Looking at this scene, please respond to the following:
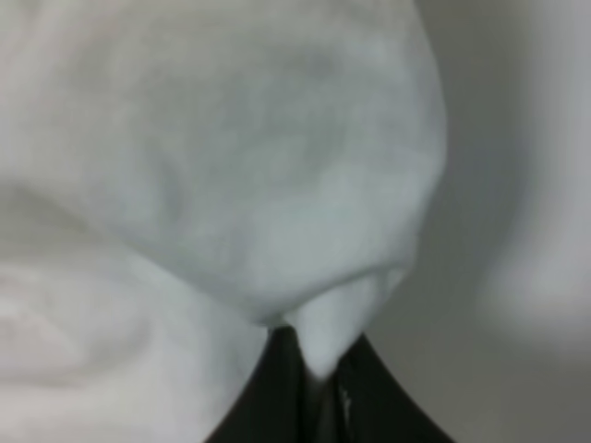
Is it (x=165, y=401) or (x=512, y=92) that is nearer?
(x=165, y=401)

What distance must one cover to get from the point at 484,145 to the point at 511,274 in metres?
0.045

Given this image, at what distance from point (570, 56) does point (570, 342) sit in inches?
3.82

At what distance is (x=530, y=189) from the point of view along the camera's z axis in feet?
0.611

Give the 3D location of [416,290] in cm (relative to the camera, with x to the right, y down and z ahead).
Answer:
(4.1, 2.3, 19.2)

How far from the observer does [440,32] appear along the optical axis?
17.4 cm

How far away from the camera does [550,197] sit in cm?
18.7

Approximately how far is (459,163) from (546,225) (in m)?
0.037

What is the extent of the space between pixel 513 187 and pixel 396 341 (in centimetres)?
6.5

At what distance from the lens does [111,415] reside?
9.6cm

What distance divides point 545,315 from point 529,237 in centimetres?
2.9

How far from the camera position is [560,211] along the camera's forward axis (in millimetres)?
188

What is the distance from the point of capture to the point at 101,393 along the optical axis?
9.2 cm

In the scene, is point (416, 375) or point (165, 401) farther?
point (416, 375)

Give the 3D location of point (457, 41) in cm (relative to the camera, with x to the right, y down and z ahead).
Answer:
(4.9, -5.6, 17.5)

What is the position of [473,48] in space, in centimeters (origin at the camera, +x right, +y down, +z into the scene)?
(5.4, -5.4, 17.6)

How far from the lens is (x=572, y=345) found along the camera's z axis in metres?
0.199

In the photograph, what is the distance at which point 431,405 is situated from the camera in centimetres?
20.1

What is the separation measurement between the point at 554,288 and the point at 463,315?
1.27 inches

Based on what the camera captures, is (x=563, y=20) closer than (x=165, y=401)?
No

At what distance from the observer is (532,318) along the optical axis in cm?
19.6
